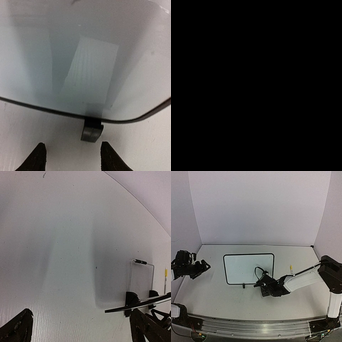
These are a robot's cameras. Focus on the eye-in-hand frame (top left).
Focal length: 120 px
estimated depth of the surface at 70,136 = 10.2 centimetres
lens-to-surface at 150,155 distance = 10.7 centimetres
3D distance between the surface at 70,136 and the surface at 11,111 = 5.9 centimetres
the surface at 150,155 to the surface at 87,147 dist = 7.3 centimetres
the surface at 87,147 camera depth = 10.1 centimetres
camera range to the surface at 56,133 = 10.0 centimetres
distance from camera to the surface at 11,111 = 9.8 centimetres
